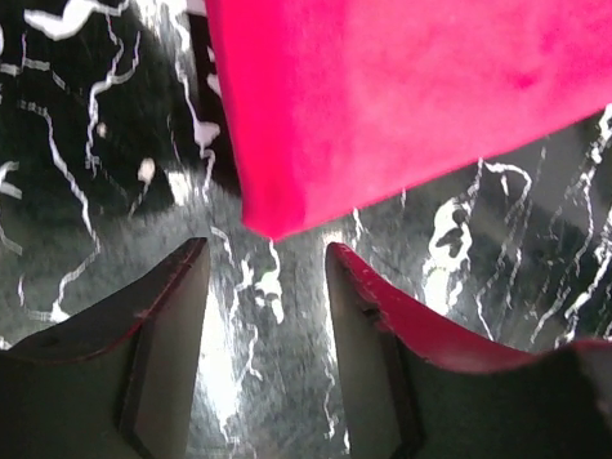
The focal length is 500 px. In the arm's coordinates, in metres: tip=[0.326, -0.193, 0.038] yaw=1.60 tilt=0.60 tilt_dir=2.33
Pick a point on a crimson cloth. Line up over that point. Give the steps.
Crimson cloth: at (410, 27)
Where the gripper would land: (242, 226)
Gap right in the picture ≈ 0.055 m
Gap up in the picture ≈ 0.060 m
Picture right, in the arm's axes = (cos(yaw), sin(yaw)) = (cos(1.60), sin(1.60)) = (-0.029, 1.000)
Picture up, in the arm's axes = (-sin(yaw), cos(yaw)) = (-1.000, -0.029)
Move = gap right × picture right + gap up × picture up = 0.055 × (-0.029, 1.000) + 0.060 × (-1.000, -0.029) = (-0.062, 0.053) m
Goal = tip + move = (0.326, -0.193) + (-0.062, 0.053) = (0.264, -0.140) m
Length of the move = √((-0.062)² + 0.053²) = 0.082 m
Lined up before the move (within 0.02 m)? 0.082 ≥ 0.02, so no
